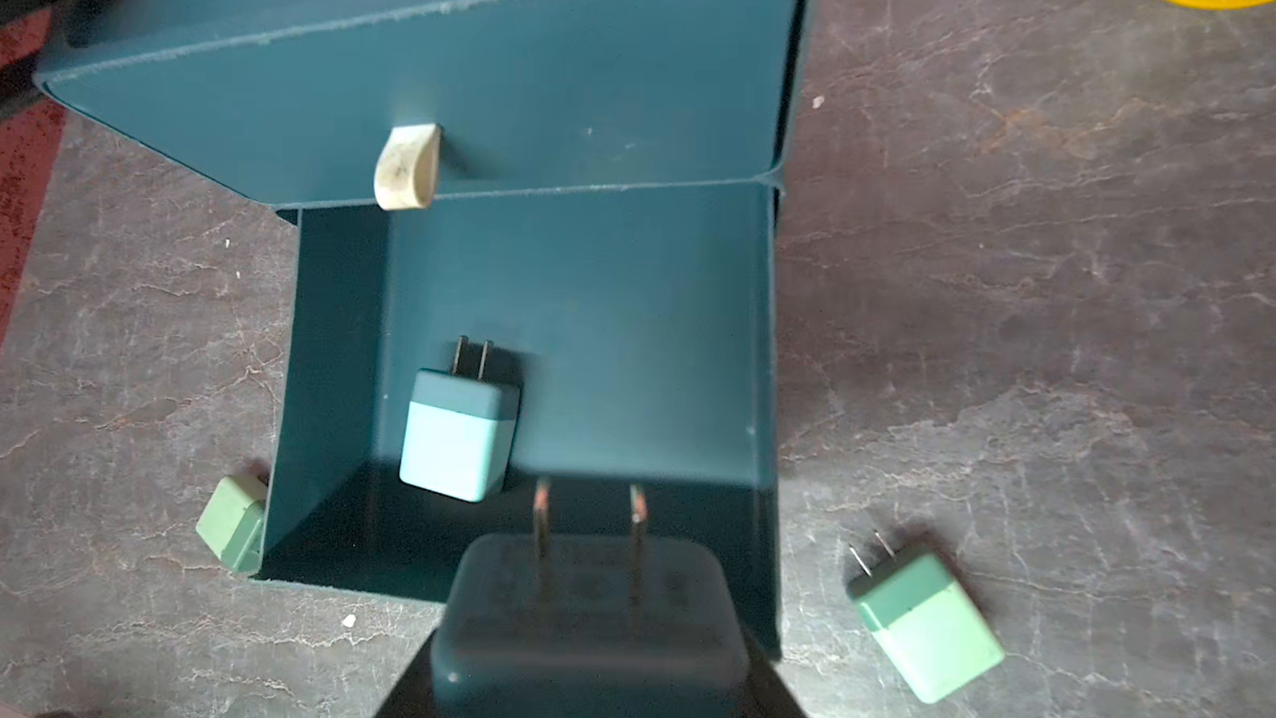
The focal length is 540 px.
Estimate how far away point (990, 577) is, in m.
0.245
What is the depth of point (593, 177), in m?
0.161
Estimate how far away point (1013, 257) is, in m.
0.266
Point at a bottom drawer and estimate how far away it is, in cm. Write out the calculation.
Position in the image: (615, 291)
Edge pixels: (288, 361), (773, 417)
Apparent span = sqrt((773 - 288)^2 + (417 - 361)^2) = 488 px
True span: about 19.4 cm
Depth = focal length * true span / apparent span = 540 * 19.4 / 488 = 21.5 cm
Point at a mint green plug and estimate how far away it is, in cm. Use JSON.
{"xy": [230, 525], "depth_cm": 33.8}
